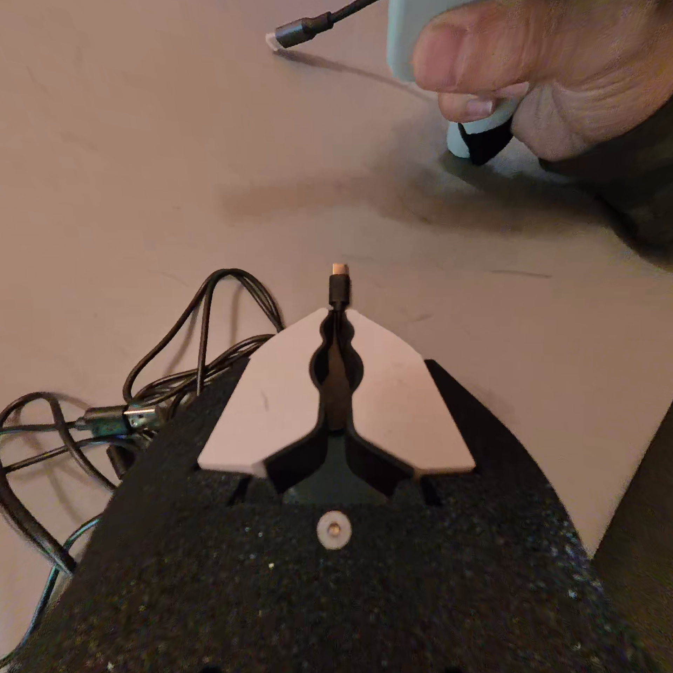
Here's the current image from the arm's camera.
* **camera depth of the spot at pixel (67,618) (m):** 0.043
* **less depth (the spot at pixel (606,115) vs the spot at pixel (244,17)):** spot at pixel (606,115)
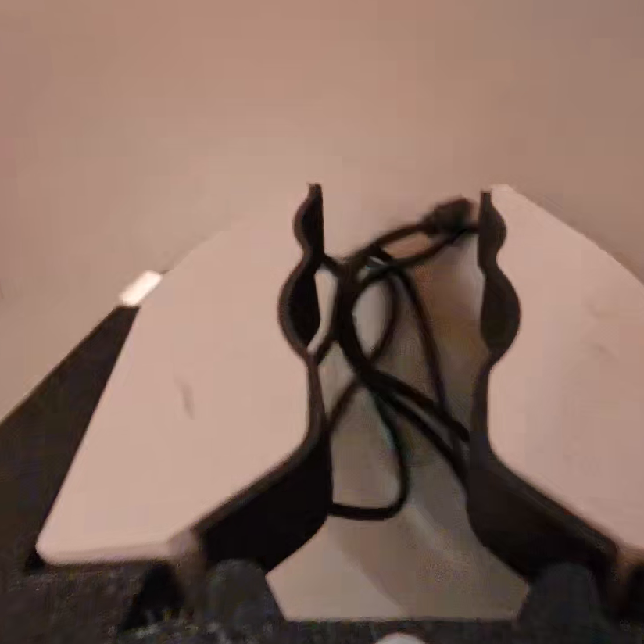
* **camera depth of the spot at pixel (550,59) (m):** 0.169
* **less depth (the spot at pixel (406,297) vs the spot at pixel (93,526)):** spot at pixel (93,526)
